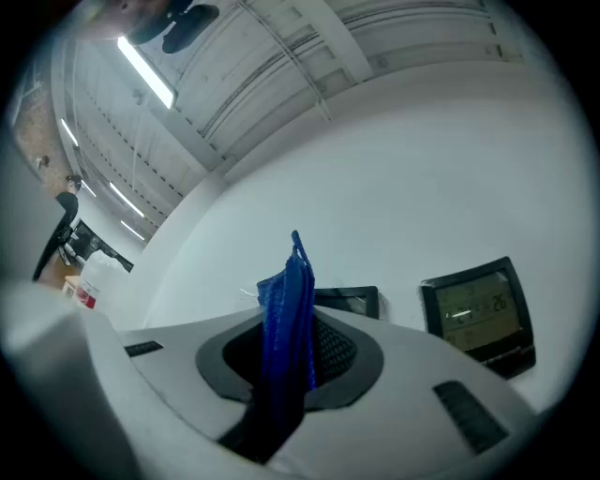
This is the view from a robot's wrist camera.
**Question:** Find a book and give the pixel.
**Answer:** not in frame

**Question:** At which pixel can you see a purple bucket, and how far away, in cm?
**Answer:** not in this picture

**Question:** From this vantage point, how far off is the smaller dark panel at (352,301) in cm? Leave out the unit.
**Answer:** 10.2

